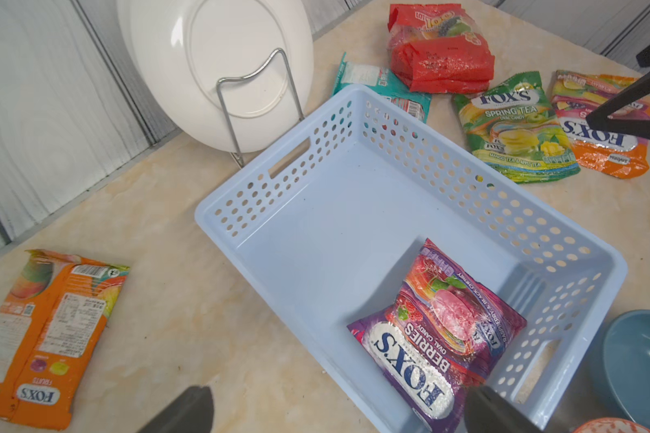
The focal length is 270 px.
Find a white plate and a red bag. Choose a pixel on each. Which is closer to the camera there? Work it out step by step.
White plate: pixel (207, 28), depth ≈ 26.4 cm
Red bag: pixel (441, 55), depth ≈ 39.1 cm
Compare the depths: 26.4 < 39.1
Closer to the camera: white plate
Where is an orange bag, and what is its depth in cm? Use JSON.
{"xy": [17, 384], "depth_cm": 27.3}
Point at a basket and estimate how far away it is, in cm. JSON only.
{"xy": [321, 219], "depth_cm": 34.9}
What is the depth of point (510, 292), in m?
0.311
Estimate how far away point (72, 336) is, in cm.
29.0
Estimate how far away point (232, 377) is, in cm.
28.7
